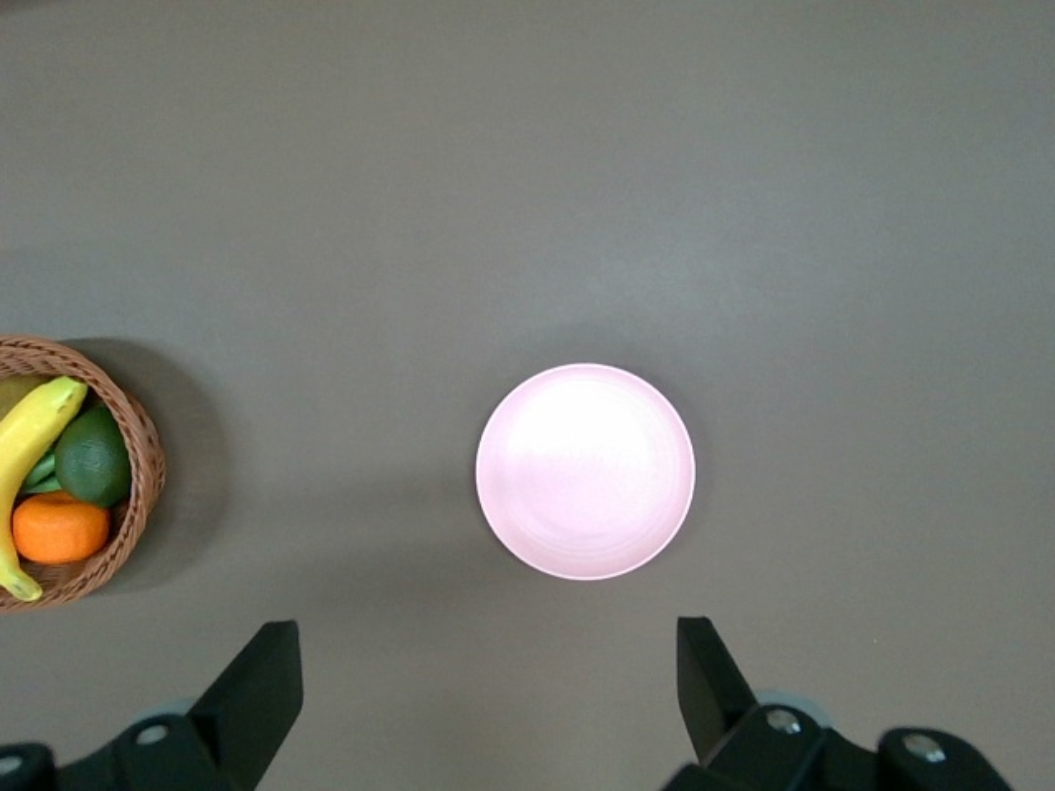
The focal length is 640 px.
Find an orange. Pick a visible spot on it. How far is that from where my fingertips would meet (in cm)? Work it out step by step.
Where the fingertips would meet: at (489, 630), depth ~ 16.4 cm
Orange: at (56, 528), depth ~ 54.7 cm
Forward = object depth - fingertip depth = 54.7 - 16.4 = 38.3 cm
Right of the fingertips ~ -40.0 cm
Down from the fingertips ~ 5.3 cm
Distance = sqrt(forward**2 + right**2 + down**2) = sqrt(38.3**2 + (-40.0)**2 + 5.3**2) = 55.6 cm
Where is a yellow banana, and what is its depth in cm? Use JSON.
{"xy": [38, 419], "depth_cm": 53.3}
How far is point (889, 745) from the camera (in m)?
0.097
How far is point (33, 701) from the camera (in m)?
0.633
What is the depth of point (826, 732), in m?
0.102
